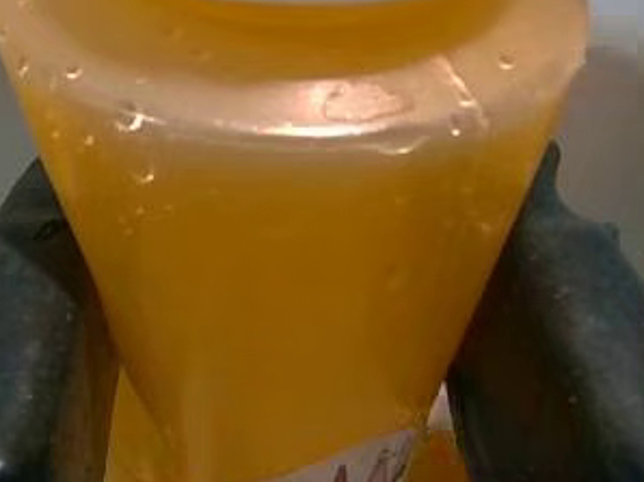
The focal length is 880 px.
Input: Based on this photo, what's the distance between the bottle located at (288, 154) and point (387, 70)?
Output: 1.0 cm
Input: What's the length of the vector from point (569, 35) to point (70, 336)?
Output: 4.7 cm
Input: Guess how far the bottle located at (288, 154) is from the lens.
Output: 5.5 cm
